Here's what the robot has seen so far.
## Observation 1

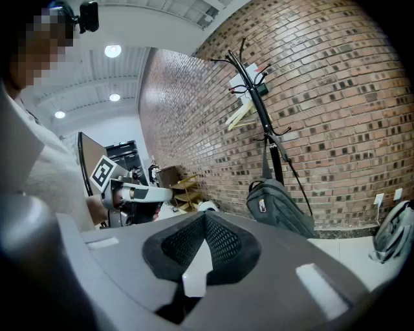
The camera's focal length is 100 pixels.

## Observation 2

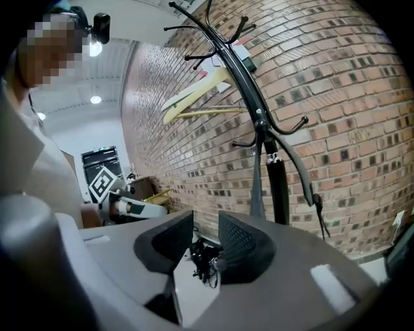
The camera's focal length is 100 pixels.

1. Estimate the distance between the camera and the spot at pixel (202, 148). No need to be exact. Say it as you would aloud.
Seventy-two centimetres
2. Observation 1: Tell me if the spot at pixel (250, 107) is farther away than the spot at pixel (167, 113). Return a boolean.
False
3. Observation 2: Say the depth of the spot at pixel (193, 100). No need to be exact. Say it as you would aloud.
Twenty-two centimetres
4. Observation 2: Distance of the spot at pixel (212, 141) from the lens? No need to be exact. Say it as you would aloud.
Sixty-four centimetres
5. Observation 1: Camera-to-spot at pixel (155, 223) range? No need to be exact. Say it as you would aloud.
Seven centimetres
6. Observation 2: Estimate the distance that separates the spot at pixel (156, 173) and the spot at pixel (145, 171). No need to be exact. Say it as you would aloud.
Eighty-six centimetres
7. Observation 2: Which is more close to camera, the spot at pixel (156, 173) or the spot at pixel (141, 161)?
The spot at pixel (156, 173)
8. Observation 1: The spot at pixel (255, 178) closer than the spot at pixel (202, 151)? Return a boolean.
True
